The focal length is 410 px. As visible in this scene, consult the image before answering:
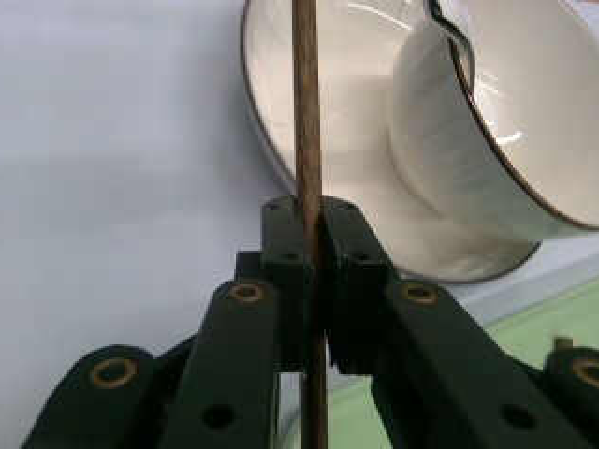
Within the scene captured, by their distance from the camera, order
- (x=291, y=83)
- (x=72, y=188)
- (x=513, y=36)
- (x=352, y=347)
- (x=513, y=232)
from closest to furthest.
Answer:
(x=352, y=347)
(x=72, y=188)
(x=513, y=232)
(x=291, y=83)
(x=513, y=36)

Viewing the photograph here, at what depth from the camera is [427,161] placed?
0.160 meters

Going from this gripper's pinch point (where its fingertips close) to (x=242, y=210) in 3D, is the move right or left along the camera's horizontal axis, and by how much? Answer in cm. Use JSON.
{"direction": "left", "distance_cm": 2.5}

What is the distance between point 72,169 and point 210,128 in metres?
0.060

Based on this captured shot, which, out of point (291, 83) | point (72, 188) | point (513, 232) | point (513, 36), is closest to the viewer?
point (72, 188)

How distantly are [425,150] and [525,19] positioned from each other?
0.116 m

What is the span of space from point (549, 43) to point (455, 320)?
0.679 feet

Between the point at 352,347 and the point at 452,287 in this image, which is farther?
the point at 452,287

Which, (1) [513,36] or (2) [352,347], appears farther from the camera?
(1) [513,36]

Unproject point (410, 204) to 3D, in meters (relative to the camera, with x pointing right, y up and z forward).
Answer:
(0.055, 0.010, 0.209)

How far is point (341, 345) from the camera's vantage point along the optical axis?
0.084m

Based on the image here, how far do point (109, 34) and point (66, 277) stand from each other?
0.349ft

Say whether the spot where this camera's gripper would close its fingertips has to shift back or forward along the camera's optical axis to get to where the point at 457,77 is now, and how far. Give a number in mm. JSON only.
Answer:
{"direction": "forward", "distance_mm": 25}

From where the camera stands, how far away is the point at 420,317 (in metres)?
0.068

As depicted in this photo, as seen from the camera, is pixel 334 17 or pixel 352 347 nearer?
pixel 352 347

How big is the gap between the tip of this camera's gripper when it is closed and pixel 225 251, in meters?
0.059

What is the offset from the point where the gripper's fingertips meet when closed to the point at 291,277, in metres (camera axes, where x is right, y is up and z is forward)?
(-0.002, -0.004, -0.035)

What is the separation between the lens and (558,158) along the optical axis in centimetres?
20.9

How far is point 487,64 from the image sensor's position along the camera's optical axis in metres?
0.223

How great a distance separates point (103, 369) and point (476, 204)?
140mm

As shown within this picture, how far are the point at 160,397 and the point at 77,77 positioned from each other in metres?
0.145

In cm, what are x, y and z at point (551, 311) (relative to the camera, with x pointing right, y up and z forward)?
(13.8, -4.8, 23.6)

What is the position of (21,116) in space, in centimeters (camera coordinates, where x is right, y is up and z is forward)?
(-10.4, 4.0, 14.2)

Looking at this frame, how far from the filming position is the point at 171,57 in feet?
0.585

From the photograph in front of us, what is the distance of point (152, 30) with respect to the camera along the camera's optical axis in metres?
0.177

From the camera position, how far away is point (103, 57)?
0.536ft

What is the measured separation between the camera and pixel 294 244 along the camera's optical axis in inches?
3.34
